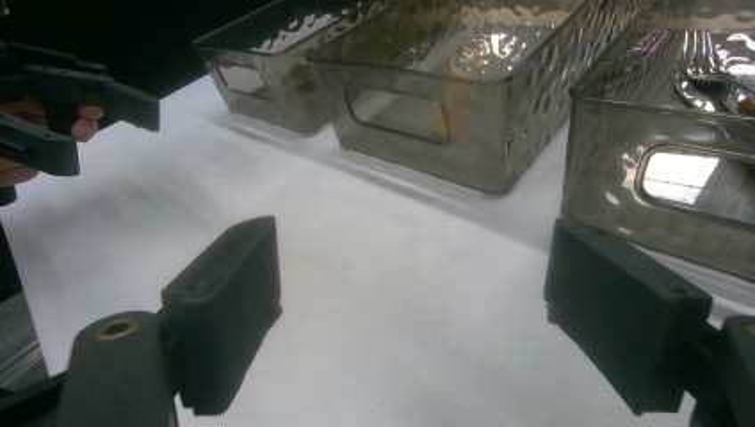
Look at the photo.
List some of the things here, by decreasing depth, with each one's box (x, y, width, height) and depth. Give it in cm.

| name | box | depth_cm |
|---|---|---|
| gray transparent plastic bin | [194, 0, 187, 133] | 31.9 |
| metal fork | [684, 30, 71, 84] | 27.9 |
| gray transparent plastic bin | [310, 0, 340, 194] | 19.8 |
| gray transparent plastic bin | [563, 0, 192, 281] | 15.0 |

